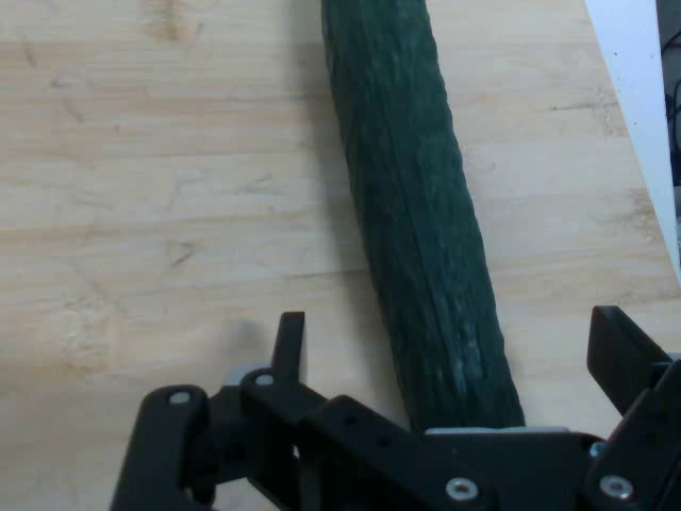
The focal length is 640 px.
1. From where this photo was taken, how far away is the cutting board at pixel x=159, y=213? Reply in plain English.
I'd estimate 21cm.
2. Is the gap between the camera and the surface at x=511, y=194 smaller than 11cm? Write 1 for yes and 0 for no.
0
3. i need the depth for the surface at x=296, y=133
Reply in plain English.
23cm, roughly.
